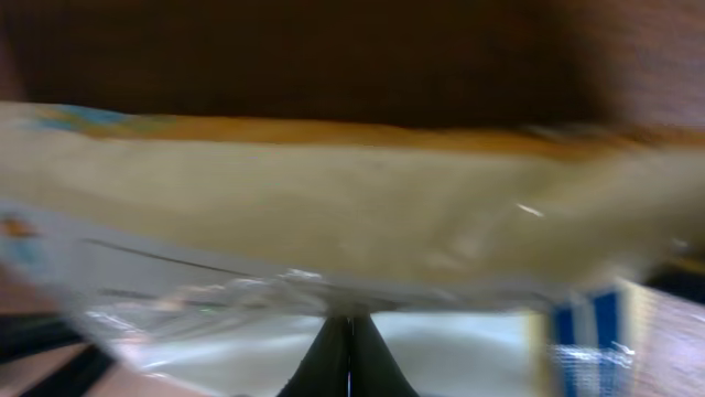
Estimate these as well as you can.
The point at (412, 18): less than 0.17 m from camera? yes
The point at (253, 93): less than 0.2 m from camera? yes
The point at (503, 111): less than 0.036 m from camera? no
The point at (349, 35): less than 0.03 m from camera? no
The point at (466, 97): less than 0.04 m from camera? no
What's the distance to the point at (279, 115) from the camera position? That's 9.6 cm.
